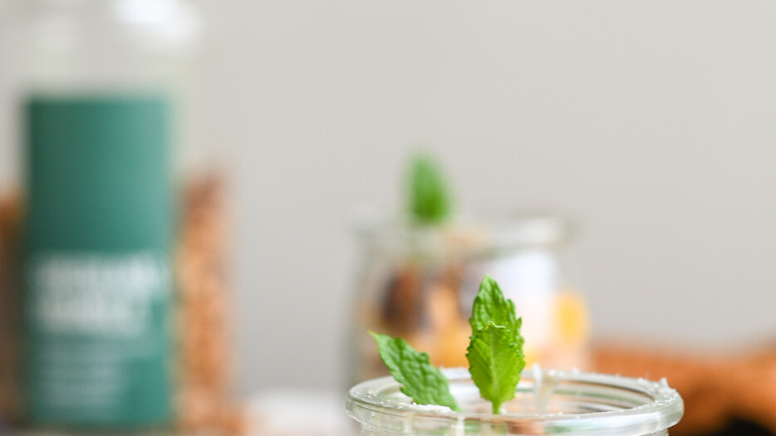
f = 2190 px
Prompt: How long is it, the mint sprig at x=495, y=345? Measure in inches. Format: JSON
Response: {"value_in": 1.0}

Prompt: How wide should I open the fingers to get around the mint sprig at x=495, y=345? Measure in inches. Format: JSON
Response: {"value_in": 0.4}

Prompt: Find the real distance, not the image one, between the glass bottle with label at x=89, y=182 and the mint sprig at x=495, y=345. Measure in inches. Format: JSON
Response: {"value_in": 14.6}

